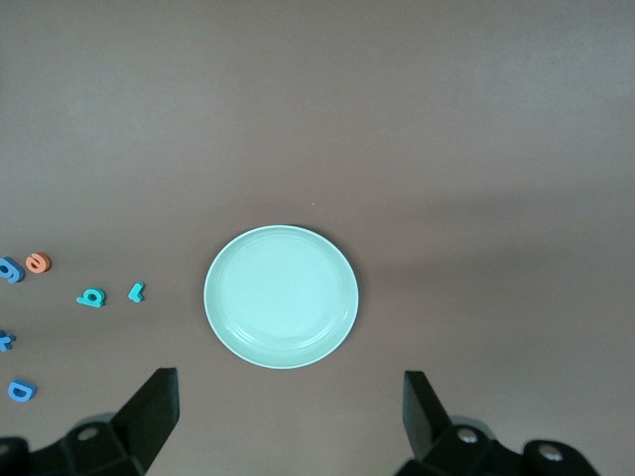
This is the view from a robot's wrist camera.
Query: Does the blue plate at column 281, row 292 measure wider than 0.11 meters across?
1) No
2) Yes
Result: 2) Yes
